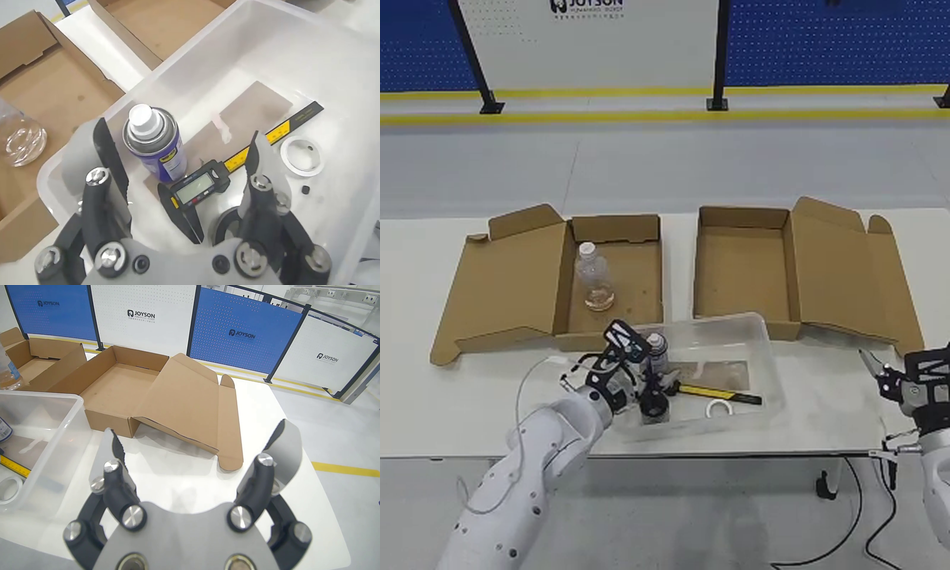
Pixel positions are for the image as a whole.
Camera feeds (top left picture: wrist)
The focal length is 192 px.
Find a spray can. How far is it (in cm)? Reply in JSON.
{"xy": [156, 146], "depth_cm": 14.6}
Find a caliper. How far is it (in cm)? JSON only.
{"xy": [224, 166], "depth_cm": 20.0}
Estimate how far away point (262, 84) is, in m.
0.279
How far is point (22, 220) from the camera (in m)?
0.168
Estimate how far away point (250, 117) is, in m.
0.254
